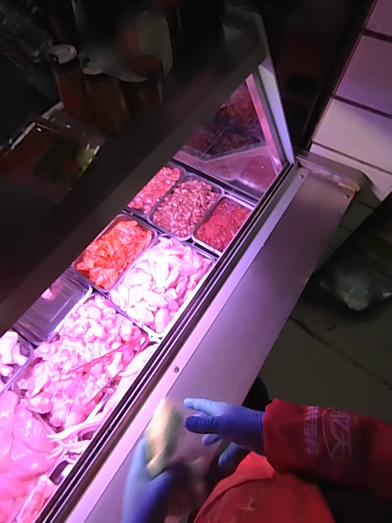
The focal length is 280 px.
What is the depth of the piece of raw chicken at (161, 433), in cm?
44.4
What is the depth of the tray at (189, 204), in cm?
114.0
